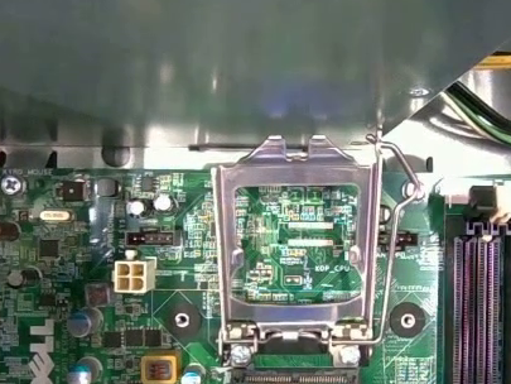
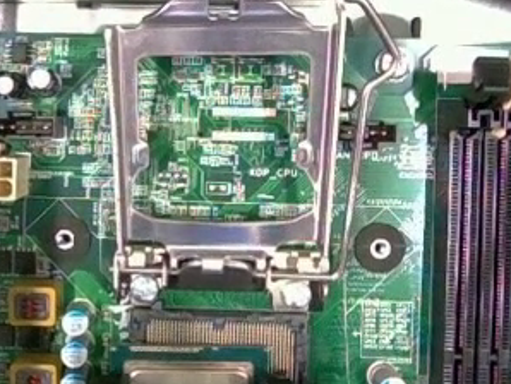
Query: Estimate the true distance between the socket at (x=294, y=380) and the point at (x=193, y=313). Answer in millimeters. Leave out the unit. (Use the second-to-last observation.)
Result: 40
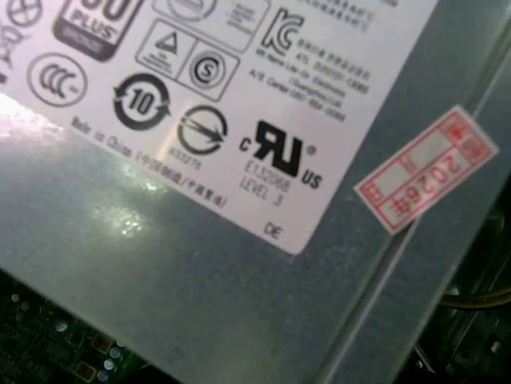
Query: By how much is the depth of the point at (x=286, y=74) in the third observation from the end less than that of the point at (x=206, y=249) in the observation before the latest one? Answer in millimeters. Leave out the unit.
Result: 65
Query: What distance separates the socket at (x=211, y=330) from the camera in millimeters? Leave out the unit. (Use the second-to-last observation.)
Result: 164
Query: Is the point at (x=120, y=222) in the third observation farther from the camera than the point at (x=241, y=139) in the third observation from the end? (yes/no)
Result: No
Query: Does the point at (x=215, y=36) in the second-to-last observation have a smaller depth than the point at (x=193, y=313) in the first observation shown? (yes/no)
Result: Yes
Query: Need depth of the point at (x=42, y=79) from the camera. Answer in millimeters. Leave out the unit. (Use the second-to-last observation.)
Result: 146
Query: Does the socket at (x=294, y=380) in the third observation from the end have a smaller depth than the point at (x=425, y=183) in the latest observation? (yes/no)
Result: No
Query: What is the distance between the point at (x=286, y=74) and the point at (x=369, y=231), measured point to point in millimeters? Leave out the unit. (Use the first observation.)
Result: 69
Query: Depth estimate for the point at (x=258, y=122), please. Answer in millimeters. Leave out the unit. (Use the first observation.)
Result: 136
